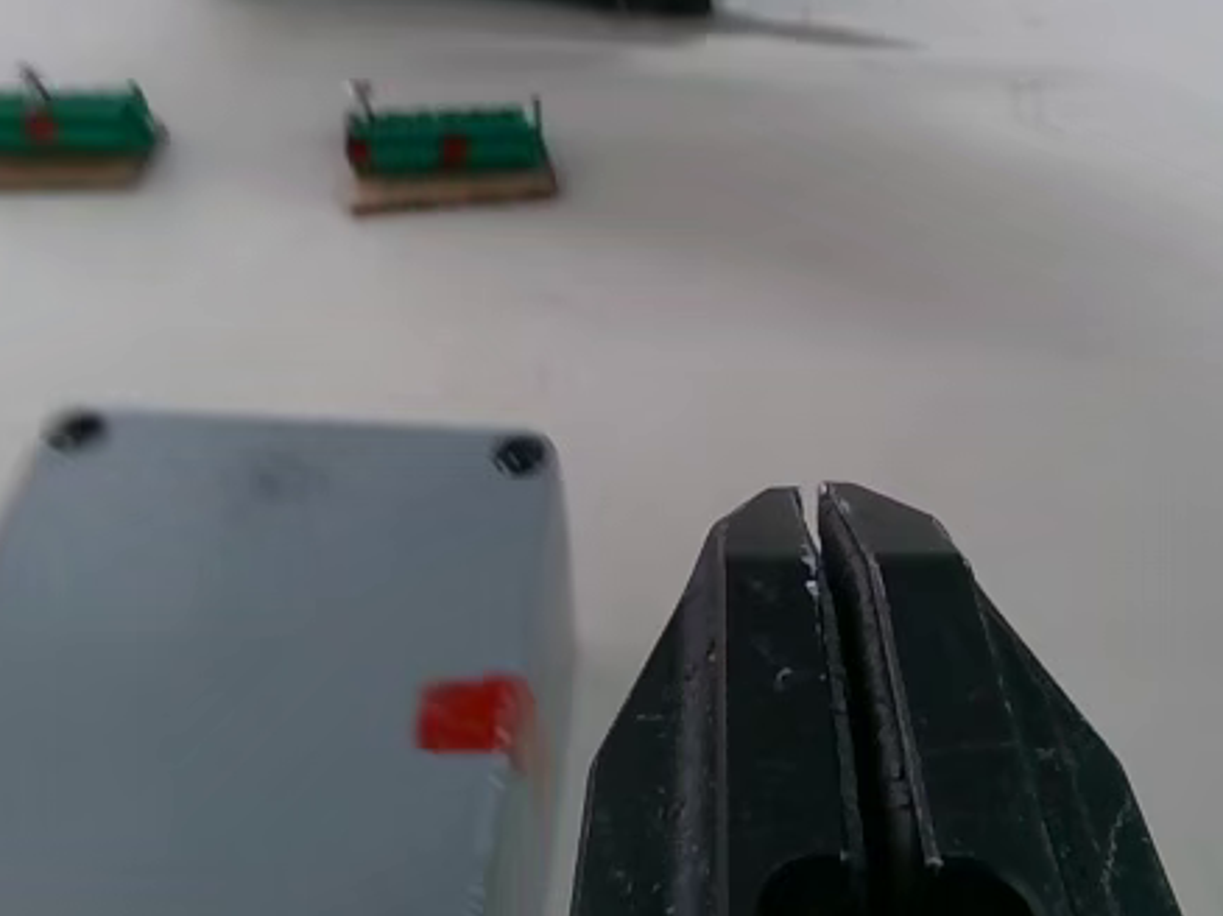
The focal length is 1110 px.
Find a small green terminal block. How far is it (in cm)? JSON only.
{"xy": [417, 157], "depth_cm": 27.0}
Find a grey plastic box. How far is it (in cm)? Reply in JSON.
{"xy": [157, 847], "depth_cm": 11.5}
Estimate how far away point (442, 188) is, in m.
0.271
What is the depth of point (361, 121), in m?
0.267
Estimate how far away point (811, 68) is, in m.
0.317
